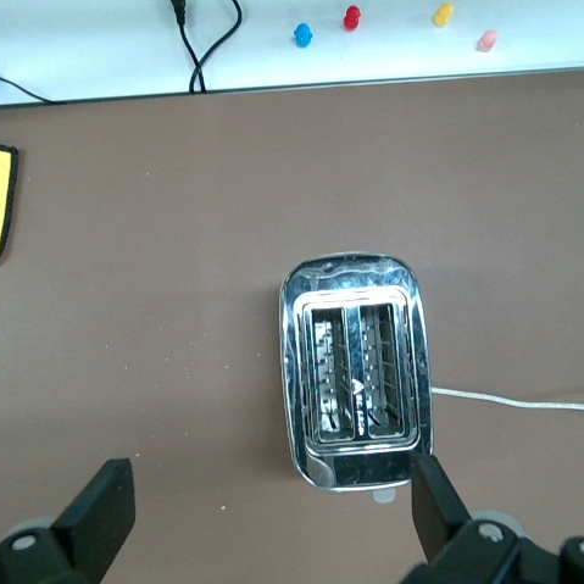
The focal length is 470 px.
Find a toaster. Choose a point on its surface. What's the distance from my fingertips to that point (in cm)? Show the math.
Where the fingertips would meet: at (273, 465), depth ~ 16.4 cm
Toaster: at (356, 371), depth ~ 49.2 cm
Forward = object depth - fingertip depth = 49.2 - 16.4 = 32.8 cm
Right of the fingertips ~ 6.5 cm
Down from the fingertips ~ 2.1 cm
Total distance = sqrt(forward**2 + right**2 + down**2) = sqrt(32.8**2 + 6.5**2 + 2.1**2) = 33.5 cm
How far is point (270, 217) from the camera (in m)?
0.688
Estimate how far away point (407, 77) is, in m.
0.706
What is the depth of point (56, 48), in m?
0.705
